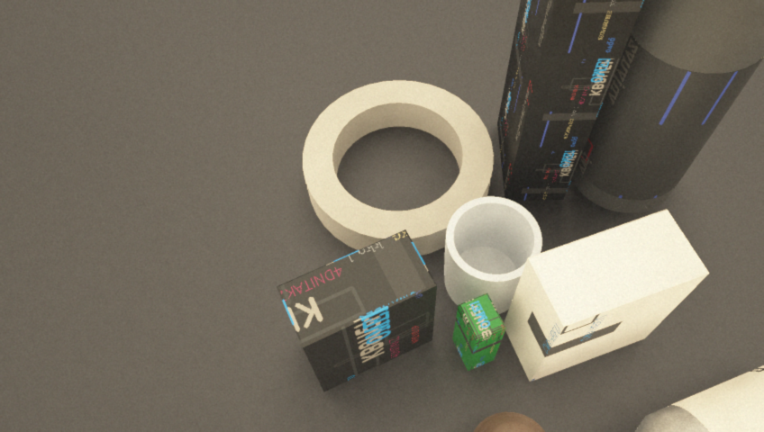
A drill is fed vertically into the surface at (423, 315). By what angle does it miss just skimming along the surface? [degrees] 0 degrees
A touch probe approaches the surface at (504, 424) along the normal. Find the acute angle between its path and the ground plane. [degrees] 51 degrees
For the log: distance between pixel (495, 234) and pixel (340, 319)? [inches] 5 in
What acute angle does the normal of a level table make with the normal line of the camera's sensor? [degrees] 29 degrees
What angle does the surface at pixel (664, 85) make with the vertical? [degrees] 0 degrees
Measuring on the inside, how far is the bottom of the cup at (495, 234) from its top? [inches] 2 in
